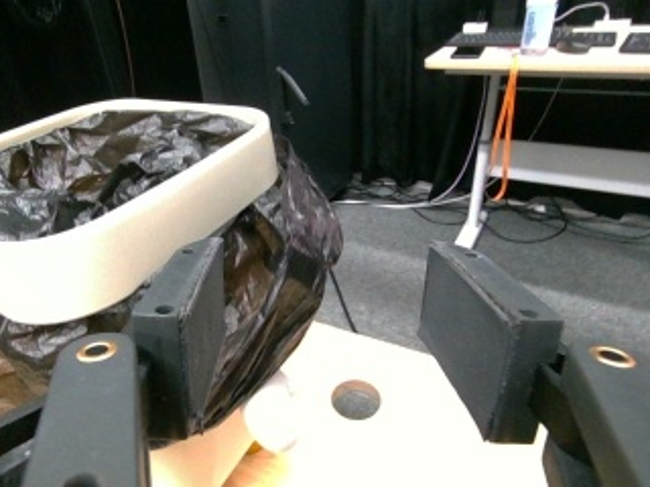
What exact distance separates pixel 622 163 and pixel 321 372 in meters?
1.494

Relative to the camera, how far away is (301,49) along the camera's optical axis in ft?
5.123

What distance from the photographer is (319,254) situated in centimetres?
21.2

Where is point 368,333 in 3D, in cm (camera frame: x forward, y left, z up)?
(139.1, -13.2, -28.1)

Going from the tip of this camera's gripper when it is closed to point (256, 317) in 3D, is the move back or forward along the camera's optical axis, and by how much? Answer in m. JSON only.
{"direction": "forward", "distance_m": 0.080}

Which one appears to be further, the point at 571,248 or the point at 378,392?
the point at 571,248

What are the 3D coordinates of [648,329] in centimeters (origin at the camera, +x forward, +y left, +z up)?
(136.1, -93.3, -25.0)

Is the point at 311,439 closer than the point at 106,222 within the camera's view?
No

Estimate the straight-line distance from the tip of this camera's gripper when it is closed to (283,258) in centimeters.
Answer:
8.2

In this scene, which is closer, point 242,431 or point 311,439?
point 242,431

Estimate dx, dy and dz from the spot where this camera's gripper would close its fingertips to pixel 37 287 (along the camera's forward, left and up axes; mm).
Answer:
(42, 106, -10)

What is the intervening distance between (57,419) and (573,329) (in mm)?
1544

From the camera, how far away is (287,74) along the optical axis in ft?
4.883

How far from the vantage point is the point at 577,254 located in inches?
66.48

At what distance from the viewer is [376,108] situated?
207.0cm

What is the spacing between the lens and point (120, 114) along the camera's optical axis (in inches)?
11.70

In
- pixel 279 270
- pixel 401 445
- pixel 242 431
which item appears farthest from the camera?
pixel 401 445

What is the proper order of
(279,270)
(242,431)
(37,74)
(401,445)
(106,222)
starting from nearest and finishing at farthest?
(106,222) → (279,270) → (242,431) → (401,445) → (37,74)

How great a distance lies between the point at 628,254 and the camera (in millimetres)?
1674

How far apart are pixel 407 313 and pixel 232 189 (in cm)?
130.7

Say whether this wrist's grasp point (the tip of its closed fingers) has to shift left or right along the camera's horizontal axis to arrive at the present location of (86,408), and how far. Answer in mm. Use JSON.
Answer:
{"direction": "left", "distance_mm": 28}

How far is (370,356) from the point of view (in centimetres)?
49.3

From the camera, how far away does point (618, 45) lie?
119.5 cm

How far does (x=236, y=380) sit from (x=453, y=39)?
4.778 feet

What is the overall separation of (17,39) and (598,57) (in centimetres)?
150.4

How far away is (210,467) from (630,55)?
1.299 metres

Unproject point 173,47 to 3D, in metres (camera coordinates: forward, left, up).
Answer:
(1.370, 0.485, 0.628)
